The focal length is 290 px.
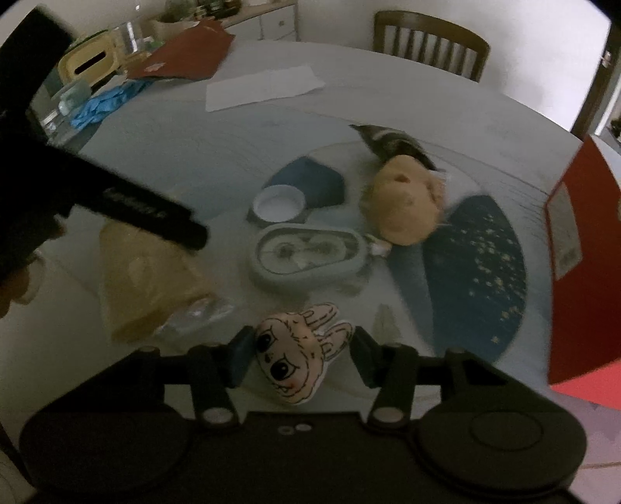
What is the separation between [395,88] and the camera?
1.163ft

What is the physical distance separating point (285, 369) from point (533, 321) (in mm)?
200

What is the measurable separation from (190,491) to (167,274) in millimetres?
151

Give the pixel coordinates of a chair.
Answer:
[434,27]

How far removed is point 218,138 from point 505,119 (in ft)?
1.391

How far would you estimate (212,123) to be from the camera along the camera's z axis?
0.314 metres

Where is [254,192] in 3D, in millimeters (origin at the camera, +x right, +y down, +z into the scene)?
(-45, -64, 247)

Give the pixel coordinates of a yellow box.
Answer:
[87,64]

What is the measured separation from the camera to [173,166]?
0.274 meters

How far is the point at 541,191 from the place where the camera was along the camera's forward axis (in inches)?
9.81

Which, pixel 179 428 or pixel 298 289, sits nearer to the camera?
pixel 179 428

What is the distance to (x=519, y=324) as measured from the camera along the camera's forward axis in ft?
0.573

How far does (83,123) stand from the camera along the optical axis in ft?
1.186

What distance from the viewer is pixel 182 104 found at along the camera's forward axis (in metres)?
0.352

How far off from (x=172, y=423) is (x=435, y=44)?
4.203ft

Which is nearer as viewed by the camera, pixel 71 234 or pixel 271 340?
pixel 271 340

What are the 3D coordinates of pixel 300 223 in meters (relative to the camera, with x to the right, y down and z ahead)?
(-0.003, -0.033, 0.226)

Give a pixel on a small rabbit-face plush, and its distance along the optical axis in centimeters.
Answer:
(297, 356), 12.2 centimeters

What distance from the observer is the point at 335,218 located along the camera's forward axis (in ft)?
0.750

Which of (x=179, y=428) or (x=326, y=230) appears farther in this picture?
(x=326, y=230)
